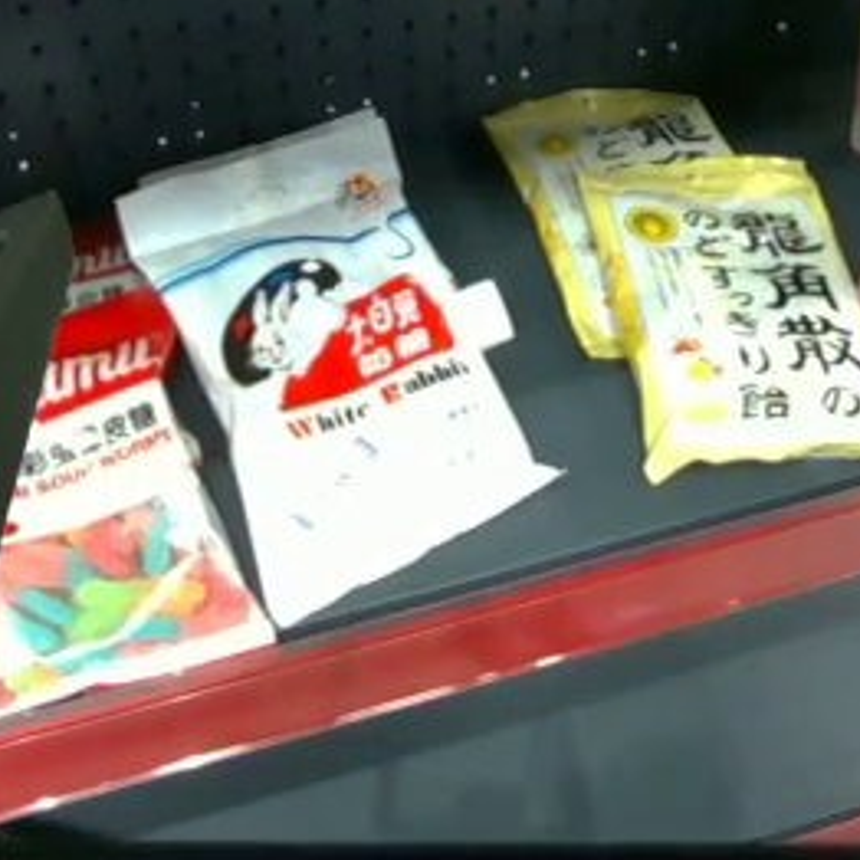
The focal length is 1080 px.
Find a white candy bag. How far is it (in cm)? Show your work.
Location: (277, 247)
Opposite edges: (222, 158), (418, 551)
Size in the image = sqrt((418 - 222)**2 + (551 - 158)**2) = 439 px
Physical size ~ 21.2 cm
Distance from the camera = focal length * physical size / size in the image = 1080 * 21.2 / 439 = 52.2 cm
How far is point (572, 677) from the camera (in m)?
0.84
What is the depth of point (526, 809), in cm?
77.5
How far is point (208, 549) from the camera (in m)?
0.45
